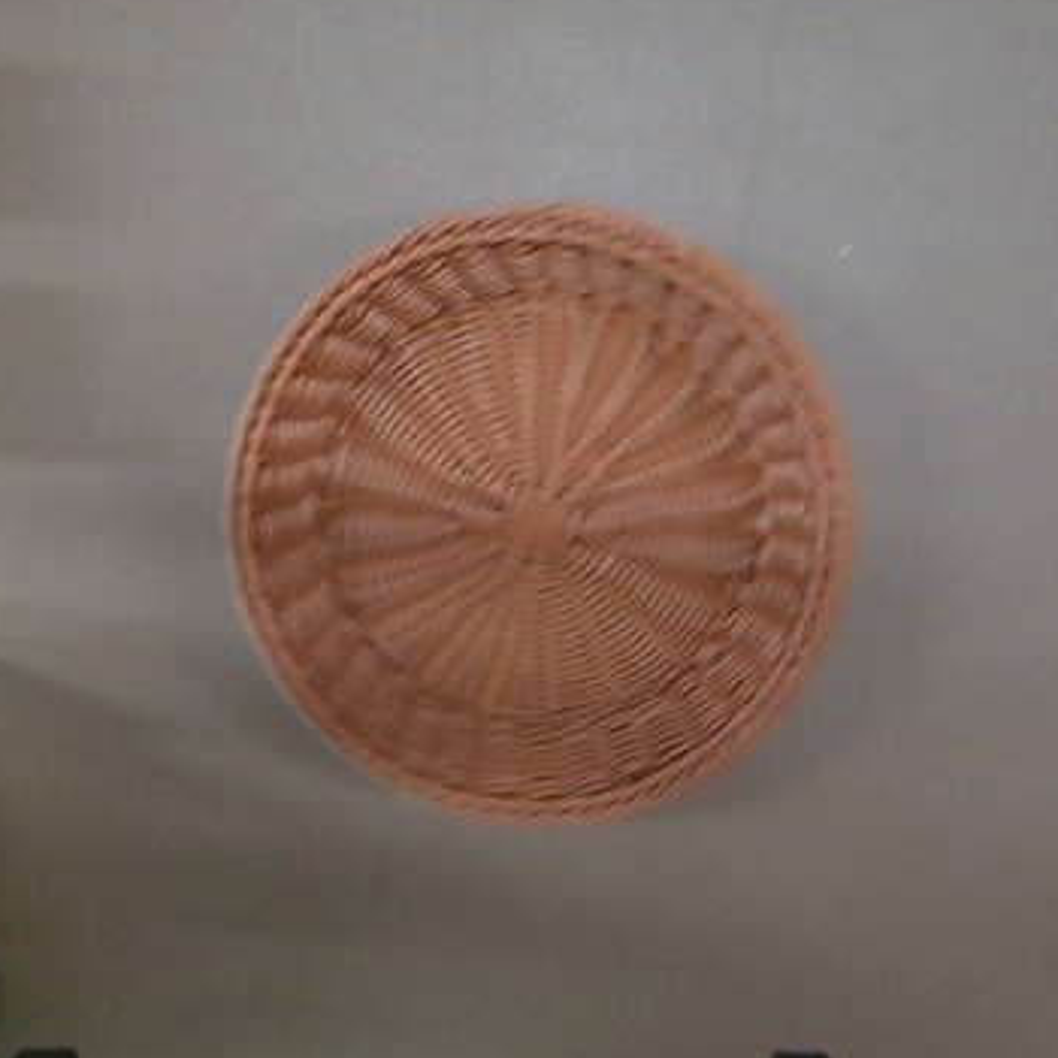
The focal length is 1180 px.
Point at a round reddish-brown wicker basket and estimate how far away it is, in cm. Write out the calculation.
Position in the image: (536, 506)
Edges: (228, 513), (850, 513)
Span in the image = 850 - 228 = 622 px
Real span ≈ 29.0 cm
Distance = focal length * real span / span in the image = 1180 * 29.0 / 622 = 55.0 cm
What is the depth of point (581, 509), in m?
0.586
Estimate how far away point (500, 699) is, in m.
0.621
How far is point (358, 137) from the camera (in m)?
0.551
